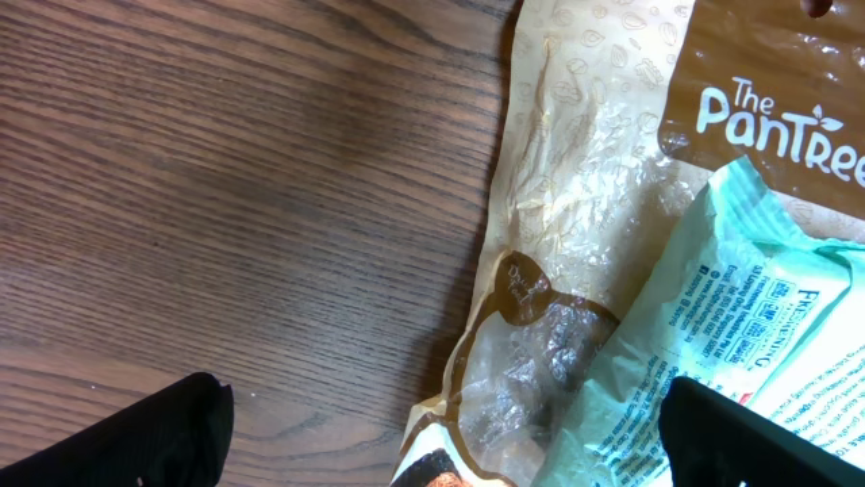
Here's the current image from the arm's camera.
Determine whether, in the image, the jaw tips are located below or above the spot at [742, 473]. above
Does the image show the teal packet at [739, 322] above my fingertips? yes
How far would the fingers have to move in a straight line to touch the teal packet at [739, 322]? approximately 6.8 cm
